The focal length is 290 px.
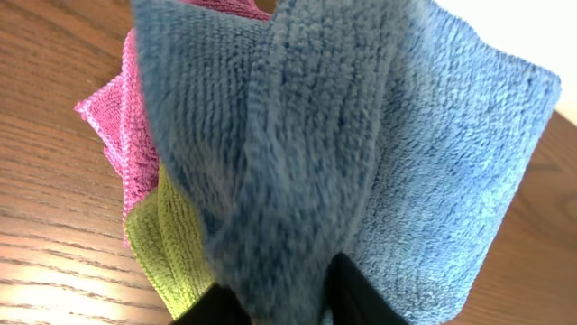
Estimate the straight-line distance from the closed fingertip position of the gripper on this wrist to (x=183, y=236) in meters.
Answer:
0.04

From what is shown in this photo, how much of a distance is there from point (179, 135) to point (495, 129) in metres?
0.12

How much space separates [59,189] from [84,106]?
5.6 centimetres

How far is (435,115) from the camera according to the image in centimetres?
10.9

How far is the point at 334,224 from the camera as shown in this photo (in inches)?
3.26

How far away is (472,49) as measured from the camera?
108mm

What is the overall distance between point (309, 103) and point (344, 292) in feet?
0.17

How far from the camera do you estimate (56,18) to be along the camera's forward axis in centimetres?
16.4

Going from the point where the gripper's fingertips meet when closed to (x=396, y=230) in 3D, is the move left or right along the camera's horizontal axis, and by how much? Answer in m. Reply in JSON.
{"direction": "right", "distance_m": 0.045}

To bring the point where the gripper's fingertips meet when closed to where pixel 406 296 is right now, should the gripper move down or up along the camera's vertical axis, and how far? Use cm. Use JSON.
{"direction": "down", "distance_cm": 2.6}

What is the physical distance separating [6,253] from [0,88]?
91 mm

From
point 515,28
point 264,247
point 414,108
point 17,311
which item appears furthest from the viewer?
point 515,28

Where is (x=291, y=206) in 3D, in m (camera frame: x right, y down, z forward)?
(0.000, 0.011, 0.078)

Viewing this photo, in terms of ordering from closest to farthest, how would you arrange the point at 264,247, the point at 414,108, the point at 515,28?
1. the point at 264,247
2. the point at 414,108
3. the point at 515,28

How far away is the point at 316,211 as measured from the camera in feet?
0.26

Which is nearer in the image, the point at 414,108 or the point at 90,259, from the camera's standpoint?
the point at 414,108

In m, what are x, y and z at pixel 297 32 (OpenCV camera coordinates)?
(0.002, -0.036, 0.082)

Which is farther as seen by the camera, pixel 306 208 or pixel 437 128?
pixel 437 128

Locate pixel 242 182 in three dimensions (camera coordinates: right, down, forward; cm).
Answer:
(-1.3, 0.5, 8.1)

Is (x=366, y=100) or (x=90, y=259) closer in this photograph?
(x=366, y=100)

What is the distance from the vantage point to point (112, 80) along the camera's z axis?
158mm

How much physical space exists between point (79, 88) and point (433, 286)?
216mm

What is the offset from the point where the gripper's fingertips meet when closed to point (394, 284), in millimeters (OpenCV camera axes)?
(46, 19, 32)

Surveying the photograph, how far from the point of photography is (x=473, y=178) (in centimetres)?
11.8

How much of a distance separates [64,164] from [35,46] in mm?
67

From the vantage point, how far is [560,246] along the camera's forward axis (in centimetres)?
39.1

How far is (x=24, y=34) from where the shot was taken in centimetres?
15.9
